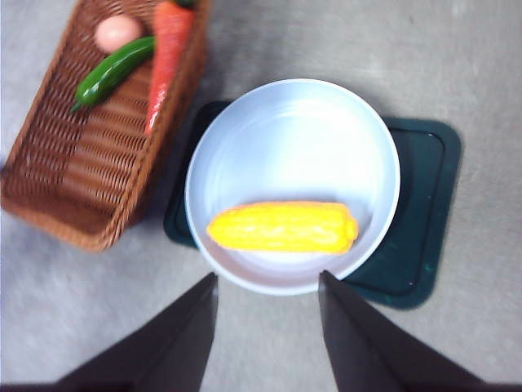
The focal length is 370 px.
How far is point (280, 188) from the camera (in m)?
0.357
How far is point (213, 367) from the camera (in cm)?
34.2
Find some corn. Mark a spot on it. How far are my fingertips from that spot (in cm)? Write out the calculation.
Where the fingertips would meet: pixel (270, 283), depth ≈ 12.3 cm
Corn: pixel (282, 226), depth ≈ 29.9 cm
Ahead = object depth − fingertip depth = 29.9 − 12.3 = 17.6 cm
Right of the fingertips ≈ 1.1 cm
Down from the fingertips ≈ -0.4 cm
Distance = √(ahead² + right² + down²) = √(17.6² + 1.1² + (-0.4)²) = 17.6 cm
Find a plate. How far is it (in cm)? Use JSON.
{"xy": [294, 140], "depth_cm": 36.3}
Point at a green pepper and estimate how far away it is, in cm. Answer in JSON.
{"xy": [113, 69], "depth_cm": 42.3}
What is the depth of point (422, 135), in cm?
32.2
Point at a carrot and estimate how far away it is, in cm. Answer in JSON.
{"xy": [167, 57], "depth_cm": 37.1}
